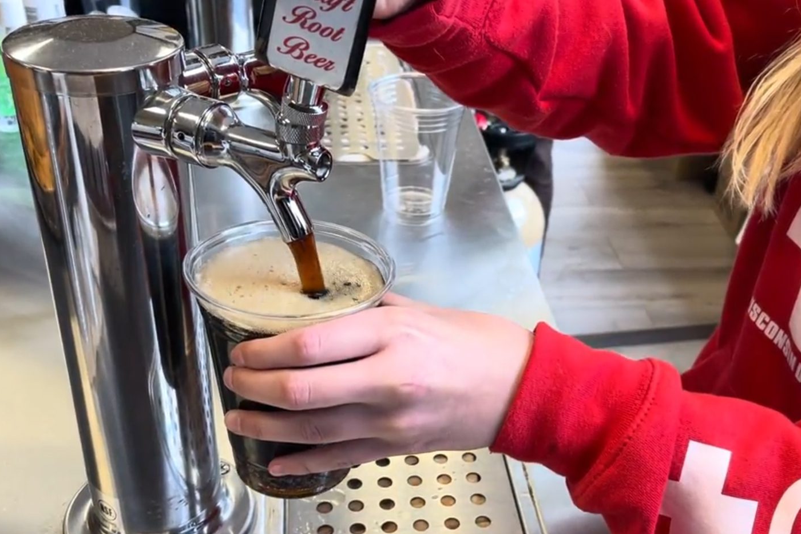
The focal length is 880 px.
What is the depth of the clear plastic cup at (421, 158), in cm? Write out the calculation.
Edge pixels: (409, 71), (427, 224)
Physical size ~ 15.1 cm
Size in pixels = sqrt((427 - 409)**2 + (224 - 71)**2) = 154 px
Distance from the camera = focal length * physical size / size in pixels = 880 * 15.1 / 154 = 86.3 cm
